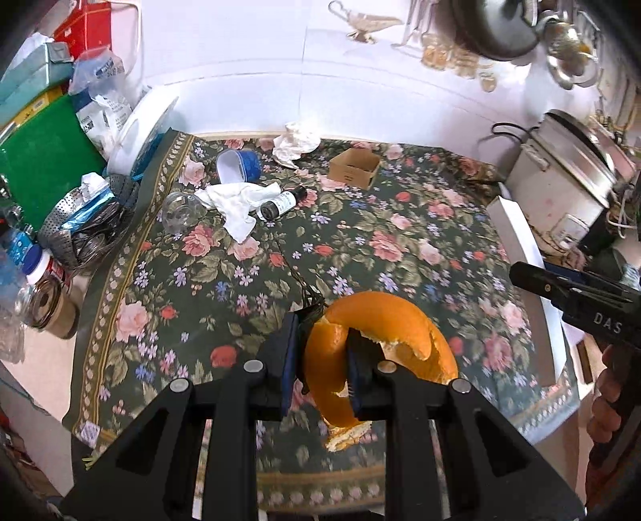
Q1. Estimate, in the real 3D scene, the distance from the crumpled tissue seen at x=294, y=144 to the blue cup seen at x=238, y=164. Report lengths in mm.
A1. 116 mm

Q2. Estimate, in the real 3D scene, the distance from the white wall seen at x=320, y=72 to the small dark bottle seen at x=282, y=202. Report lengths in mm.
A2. 260 mm

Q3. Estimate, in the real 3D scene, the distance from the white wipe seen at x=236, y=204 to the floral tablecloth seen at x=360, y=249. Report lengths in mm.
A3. 182 mm

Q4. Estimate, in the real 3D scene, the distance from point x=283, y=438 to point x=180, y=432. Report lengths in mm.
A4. 176 mm

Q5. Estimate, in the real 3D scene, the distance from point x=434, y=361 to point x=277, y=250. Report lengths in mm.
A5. 248 mm

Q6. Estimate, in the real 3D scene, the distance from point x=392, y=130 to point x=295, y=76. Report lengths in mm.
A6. 219 mm

